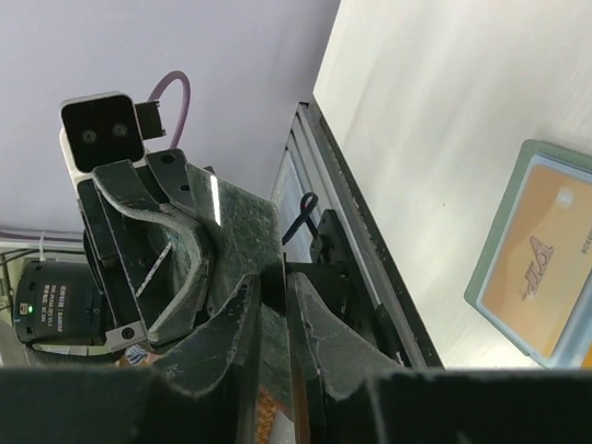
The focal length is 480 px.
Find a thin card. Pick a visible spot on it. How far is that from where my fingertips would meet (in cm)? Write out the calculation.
Where the fingertips would meet: at (274, 281), depth ~ 15.0 cm
Thin card: at (560, 225), depth ~ 23.1 cm
Ahead = object depth - fingertip depth = 23.1 - 15.0 = 8.1 cm
Right of the fingertips ~ 14.0 cm
Down from the fingertips ~ -1.8 cm
Total distance = sqrt(ahead**2 + right**2 + down**2) = sqrt(8.1**2 + 14.0**2 + (-1.8)**2) = 16.3 cm
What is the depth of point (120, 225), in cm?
23.8
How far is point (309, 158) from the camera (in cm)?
60.6
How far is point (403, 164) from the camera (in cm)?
38.9
